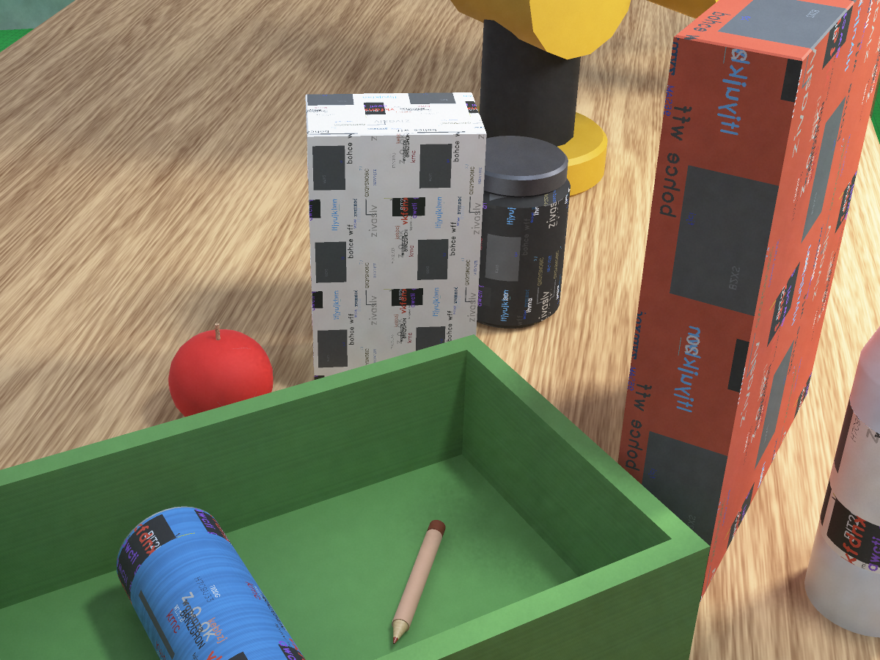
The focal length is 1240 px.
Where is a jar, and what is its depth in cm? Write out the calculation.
Position in the image: (522, 232)
Endpoints: (519, 327), (529, 137)
Apparent span = sqrt((529 - 519)^2 + (327 - 137)^2) = 190 px
Actual span: about 12.8 cm
Distance = focal length * actual span / apparent span = 1240 * 12.8 / 190 = 83.5 cm
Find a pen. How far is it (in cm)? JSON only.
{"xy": [417, 579], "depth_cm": 61.4}
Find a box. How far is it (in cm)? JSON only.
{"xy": [743, 246], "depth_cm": 52.1}
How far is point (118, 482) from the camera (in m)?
0.60
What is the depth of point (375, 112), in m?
0.71
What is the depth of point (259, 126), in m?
1.13
